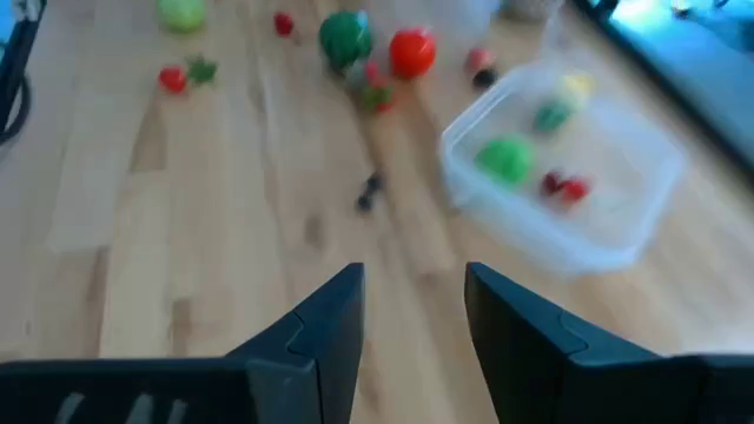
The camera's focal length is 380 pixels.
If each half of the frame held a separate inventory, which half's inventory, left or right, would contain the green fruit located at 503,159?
right
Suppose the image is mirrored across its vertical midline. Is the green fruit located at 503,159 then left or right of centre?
left
